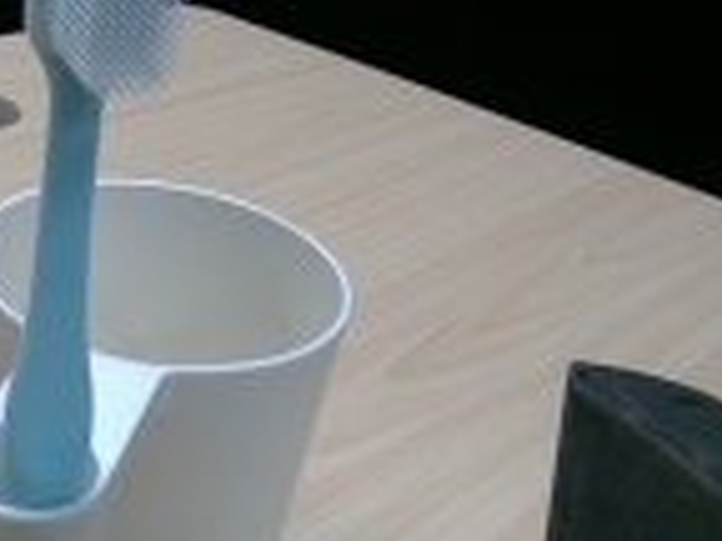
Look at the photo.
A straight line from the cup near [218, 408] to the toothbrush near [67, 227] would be 6.7 cm long.
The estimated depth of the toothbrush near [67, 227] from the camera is 12.4 cm.
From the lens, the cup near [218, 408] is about 18.3 cm away.
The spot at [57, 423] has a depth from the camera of 13.6 cm.
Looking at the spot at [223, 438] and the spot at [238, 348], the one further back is the spot at [238, 348].
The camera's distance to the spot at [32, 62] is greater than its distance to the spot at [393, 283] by 13.6 cm.
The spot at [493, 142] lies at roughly 58.5 cm from the camera.
